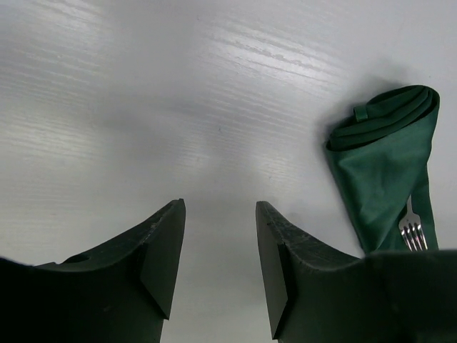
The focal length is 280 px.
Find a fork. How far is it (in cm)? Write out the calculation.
Location: (410, 225)
Endpoints: (399, 227), (420, 222)
Apparent span = √((420 − 399)² + (227 − 222)²) = 22 px
Physical span ≈ 2.3 cm
Depth = focal length × physical span / apparent span = 280 × 2.3 / 22 = 29.3 cm
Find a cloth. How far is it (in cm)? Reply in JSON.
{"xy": [378, 151], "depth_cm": 22.2}
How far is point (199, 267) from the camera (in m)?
0.26
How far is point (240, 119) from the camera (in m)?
0.20
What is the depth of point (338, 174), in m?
0.24
